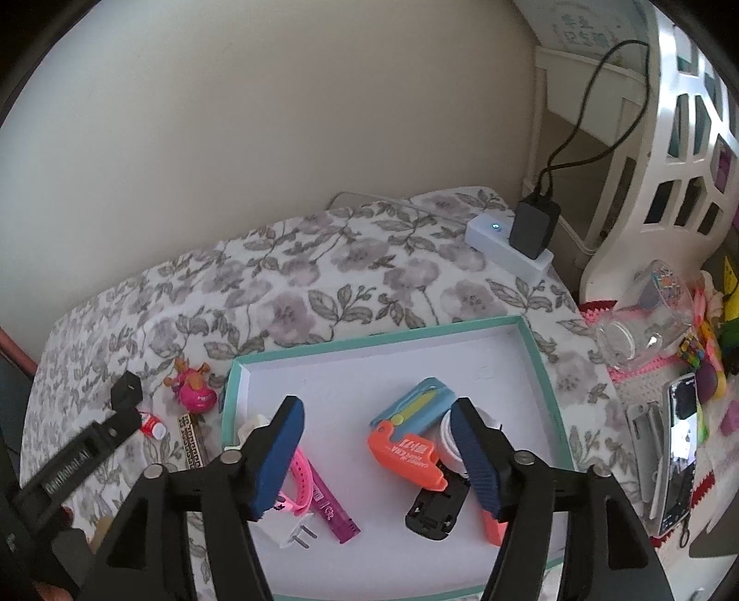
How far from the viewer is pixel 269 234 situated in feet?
1.41

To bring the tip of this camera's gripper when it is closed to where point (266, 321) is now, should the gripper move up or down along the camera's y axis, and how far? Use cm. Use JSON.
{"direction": "up", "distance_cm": 4.2}

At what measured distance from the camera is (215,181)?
387 millimetres

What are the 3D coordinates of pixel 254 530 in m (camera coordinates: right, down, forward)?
(-0.109, 0.186, 0.193)

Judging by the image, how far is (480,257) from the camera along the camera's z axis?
1.123ft

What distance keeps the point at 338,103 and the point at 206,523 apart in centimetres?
47.5

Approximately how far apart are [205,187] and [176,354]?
11.46 inches

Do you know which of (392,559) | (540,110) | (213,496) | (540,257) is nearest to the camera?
(213,496)

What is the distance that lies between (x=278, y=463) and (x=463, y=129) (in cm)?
51.0

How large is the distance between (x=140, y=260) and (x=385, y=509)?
2.154 ft

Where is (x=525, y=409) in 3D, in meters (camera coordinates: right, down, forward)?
(0.140, 0.078, 0.229)

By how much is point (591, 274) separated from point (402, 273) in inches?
9.56

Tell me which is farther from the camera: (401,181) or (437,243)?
(401,181)

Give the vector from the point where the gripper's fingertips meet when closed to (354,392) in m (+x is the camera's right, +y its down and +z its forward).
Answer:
(-0.019, 0.026, 0.132)

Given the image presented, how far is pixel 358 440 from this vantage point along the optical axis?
0.24 m

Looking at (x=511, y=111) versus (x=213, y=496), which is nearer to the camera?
(x=213, y=496)

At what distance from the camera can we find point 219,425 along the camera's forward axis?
25.9cm

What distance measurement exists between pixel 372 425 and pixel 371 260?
21.3cm

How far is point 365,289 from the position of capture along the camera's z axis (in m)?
0.33

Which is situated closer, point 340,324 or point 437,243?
point 340,324

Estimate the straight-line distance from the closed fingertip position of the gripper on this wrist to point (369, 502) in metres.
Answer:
0.13

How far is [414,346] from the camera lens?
0.28m

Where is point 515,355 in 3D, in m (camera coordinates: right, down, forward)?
(0.141, 0.029, 0.259)

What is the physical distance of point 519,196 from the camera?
481 millimetres

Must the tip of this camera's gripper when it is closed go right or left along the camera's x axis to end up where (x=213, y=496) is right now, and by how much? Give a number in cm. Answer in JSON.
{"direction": "left", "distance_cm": 4.1}

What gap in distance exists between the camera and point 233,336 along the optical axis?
32.1 centimetres

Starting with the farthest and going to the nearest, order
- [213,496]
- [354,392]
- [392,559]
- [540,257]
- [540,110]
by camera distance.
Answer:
[540,110], [540,257], [354,392], [392,559], [213,496]
